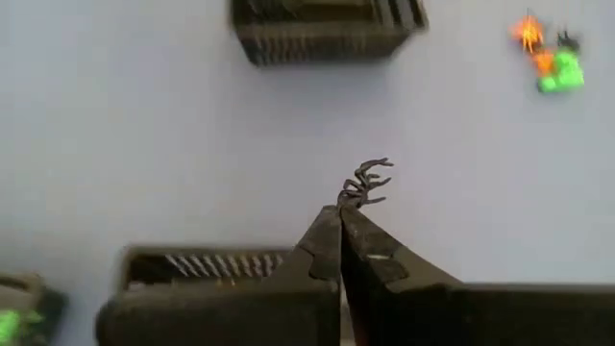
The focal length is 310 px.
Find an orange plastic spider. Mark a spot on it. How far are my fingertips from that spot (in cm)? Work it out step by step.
Where the fingertips would meet: at (337, 226), depth ~ 10.9 cm
Orange plastic spider: at (528, 28), depth ~ 31.6 cm
Forward = object depth - fingertip depth = 31.6 - 10.9 = 20.7 cm
Right of the fingertips ~ 21.6 cm
Down from the fingertips ~ -16.6 cm
Total distance = sqrt(forward**2 + right**2 + down**2) = sqrt(20.7**2 + 21.6**2 + (-16.6)**2) = 34.2 cm
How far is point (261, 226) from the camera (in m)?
0.231
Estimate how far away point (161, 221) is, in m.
0.226
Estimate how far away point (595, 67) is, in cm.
31.2
